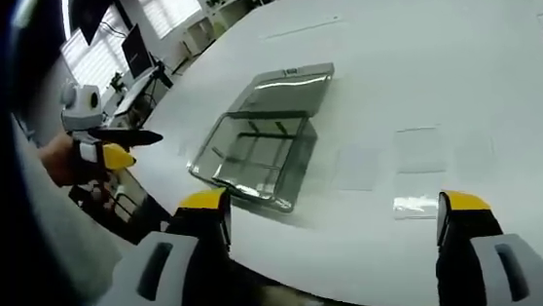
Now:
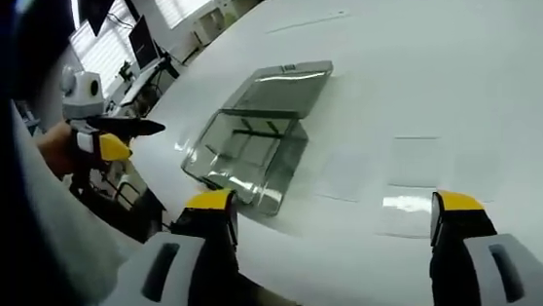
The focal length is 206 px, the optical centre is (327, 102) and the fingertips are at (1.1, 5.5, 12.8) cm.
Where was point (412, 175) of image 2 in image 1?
[419, 163]
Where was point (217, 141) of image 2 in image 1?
[223, 145]
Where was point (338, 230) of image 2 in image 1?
[354, 219]
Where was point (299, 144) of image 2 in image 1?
[309, 142]
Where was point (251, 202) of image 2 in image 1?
[266, 200]
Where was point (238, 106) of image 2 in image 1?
[244, 109]
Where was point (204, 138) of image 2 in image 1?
[211, 142]
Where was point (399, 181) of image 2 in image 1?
[408, 169]
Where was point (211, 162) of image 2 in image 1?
[218, 165]
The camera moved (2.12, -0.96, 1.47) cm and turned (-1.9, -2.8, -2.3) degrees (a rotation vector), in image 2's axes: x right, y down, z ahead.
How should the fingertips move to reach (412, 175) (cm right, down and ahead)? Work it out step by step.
Same point in image 1: (419, 163)
Lens distortion: significant, but it mostly cancels in the depth
Corrected for the turn = (419, 163) rotated by (1.9, 2.8, 2.3) degrees = (428, 161)
Parallax in x = 428 - 412 = 16 px
Pixels from centre = 428 - 327 = 101 px
Depth = (focal length × move right - pixels from centre × move ahead) / parallax = (206 × 2.12 - 101 × 1.47) / 16 = (436.72 - 148.47) / 16 = 288.25 / 16 = 18.0 cm
Right of the camera ≈ 8.3 cm
Down from the camera ≈ 7.2 cm
Offset = (right, down, depth) - fingertips = (8.3, 7.2, 18.0) - (1.1, 5.5, 12.8) = (7.2, 1.7, 5.2) cm
Would closing now pinch that exact spot? no
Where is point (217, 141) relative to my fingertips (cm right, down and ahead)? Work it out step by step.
Same point in image 1: (223, 145)
Lens distortion: too large to triangulate
Estimated depth ≈ 29.5 cm
Right of the camera ≈ -17.9 cm
Down from the camera ≈ 6.4 cm
Offset = (right, down, depth) - fingertips = (-17.9, 6.4, 29.5) - (1.1, 5.5, 12.8) = (-19.0, 0.9, 16.7) cm
Would closing now pinch that exact spot? no
